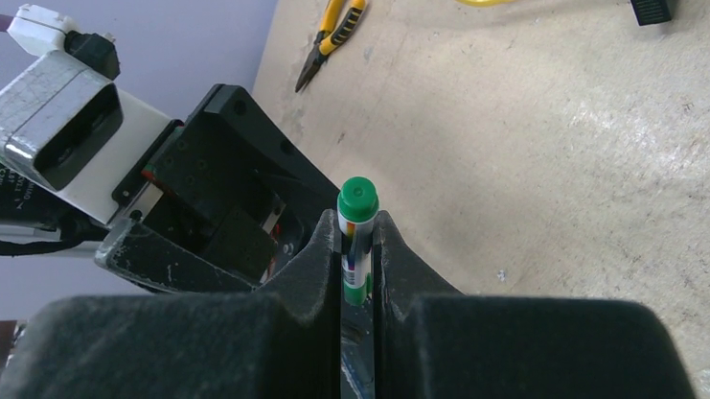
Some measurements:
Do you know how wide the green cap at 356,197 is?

I'd estimate 1cm.

